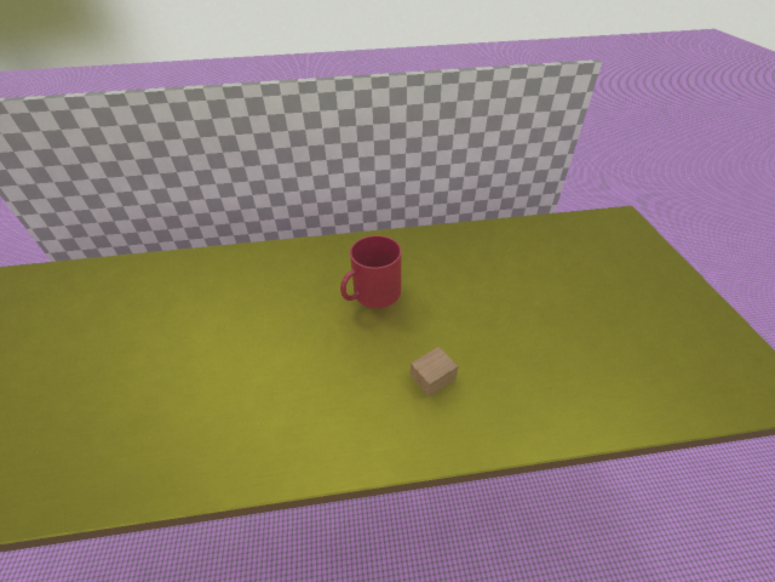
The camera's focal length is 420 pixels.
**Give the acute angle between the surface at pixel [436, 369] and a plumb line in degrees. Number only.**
90

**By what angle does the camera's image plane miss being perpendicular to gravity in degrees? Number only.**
45

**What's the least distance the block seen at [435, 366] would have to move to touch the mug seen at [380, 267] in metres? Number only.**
0.14

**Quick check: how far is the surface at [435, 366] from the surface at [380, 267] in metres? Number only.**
0.19

